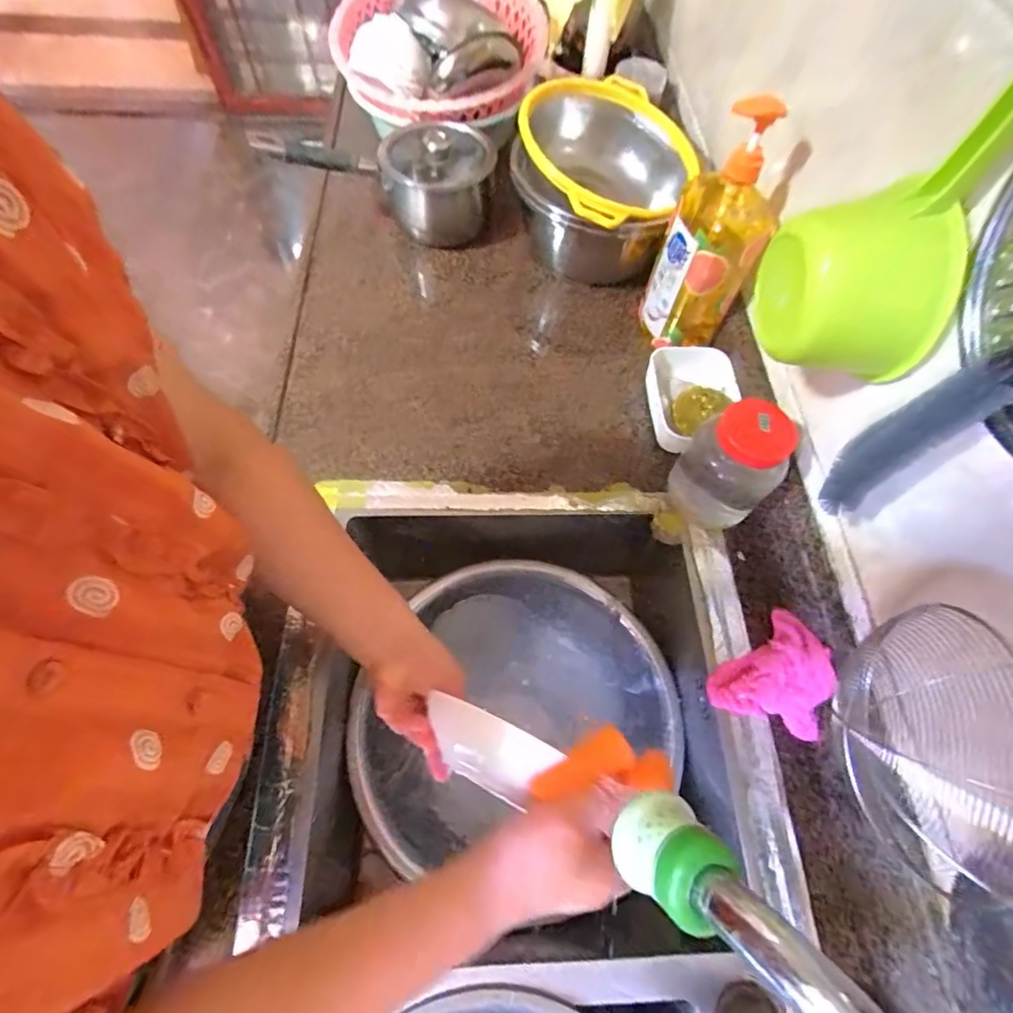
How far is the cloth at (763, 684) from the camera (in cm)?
51.0
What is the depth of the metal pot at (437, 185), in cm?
79.8
